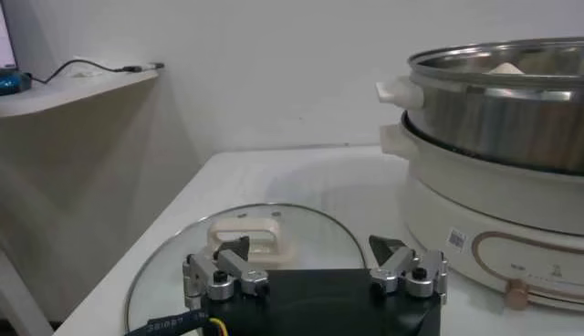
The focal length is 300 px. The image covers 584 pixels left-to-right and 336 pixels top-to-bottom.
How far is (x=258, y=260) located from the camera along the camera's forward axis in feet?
1.146

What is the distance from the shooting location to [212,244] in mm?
359

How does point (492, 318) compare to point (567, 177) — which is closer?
point (567, 177)

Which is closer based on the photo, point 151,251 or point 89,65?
point 151,251

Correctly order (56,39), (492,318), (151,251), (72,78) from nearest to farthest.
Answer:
(492,318) → (151,251) → (72,78) → (56,39)

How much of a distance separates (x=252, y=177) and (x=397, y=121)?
346 mm

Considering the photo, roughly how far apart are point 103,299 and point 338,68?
1.857 ft

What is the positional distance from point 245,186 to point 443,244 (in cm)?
36.1

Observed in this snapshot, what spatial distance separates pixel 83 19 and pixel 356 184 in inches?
26.93

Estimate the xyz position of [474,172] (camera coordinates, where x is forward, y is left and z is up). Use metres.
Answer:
(0.277, -0.167, -0.001)

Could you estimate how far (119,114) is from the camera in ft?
2.393

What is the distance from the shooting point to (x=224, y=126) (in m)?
0.721

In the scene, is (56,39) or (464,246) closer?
(464,246)

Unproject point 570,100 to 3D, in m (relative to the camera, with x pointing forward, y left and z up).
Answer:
(0.208, -0.193, 0.049)

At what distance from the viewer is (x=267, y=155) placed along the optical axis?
2.302 ft

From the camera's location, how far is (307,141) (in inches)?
28.17

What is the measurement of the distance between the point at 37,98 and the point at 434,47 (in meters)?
0.692

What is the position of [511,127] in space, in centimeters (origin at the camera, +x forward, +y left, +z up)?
(23.7, -17.3, 3.5)

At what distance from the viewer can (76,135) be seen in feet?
2.504

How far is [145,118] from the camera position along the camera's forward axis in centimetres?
72.9

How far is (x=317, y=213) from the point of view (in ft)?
1.519

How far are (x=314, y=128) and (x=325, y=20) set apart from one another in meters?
0.227

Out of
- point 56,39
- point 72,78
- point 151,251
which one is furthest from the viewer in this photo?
point 56,39
